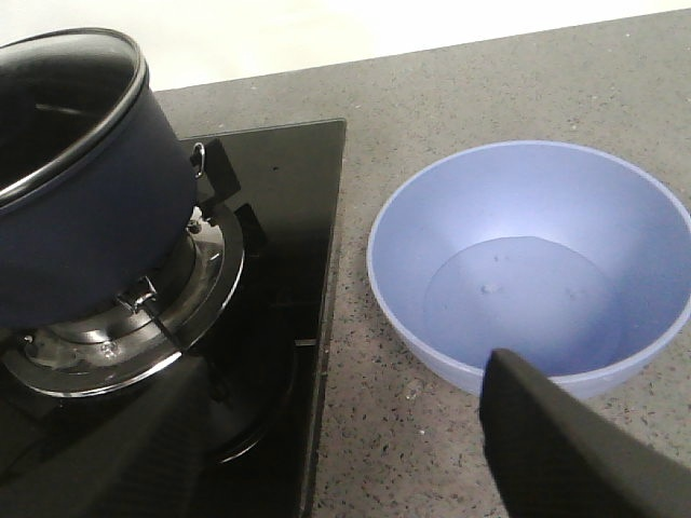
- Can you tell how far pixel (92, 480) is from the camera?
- 6.9 cm.
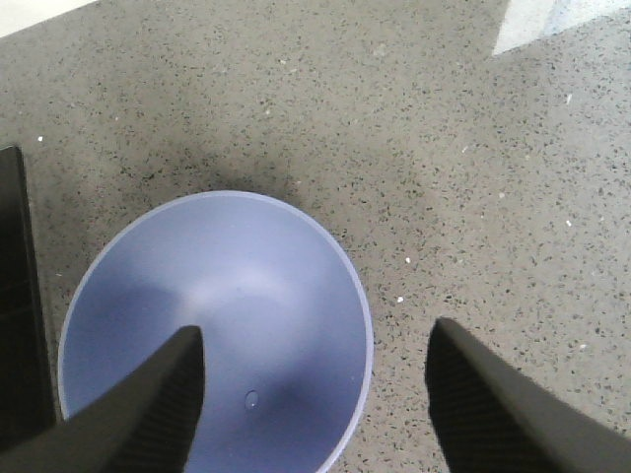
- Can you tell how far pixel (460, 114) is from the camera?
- 32.7 cm.
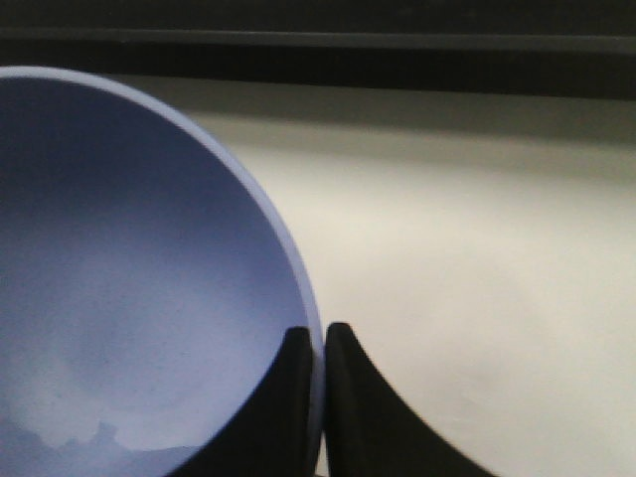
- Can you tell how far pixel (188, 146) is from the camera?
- 14.1 cm.
